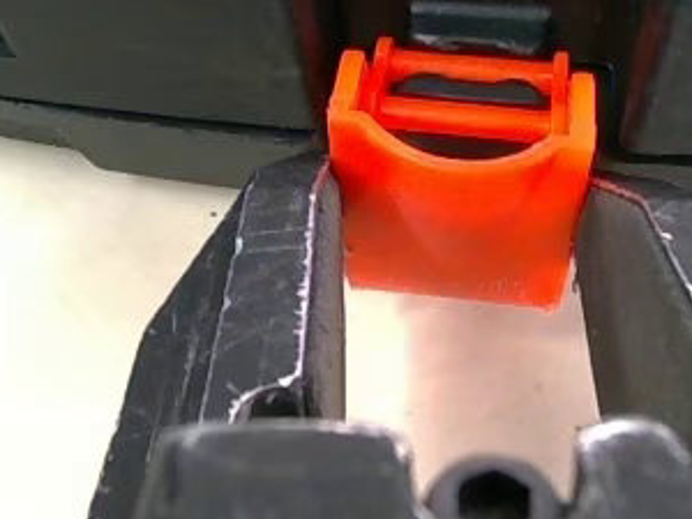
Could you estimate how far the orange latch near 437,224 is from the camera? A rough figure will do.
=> 9 centimeters.
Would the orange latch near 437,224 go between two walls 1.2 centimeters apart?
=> No.
